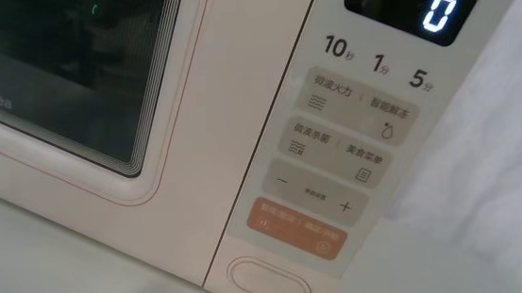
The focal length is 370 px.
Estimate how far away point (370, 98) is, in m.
0.186
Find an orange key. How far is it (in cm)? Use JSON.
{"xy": [297, 230], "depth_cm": 22.7}
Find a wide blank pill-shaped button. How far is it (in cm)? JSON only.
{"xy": [269, 282], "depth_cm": 24.9}
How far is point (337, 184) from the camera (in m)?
0.209
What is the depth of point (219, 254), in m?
0.250
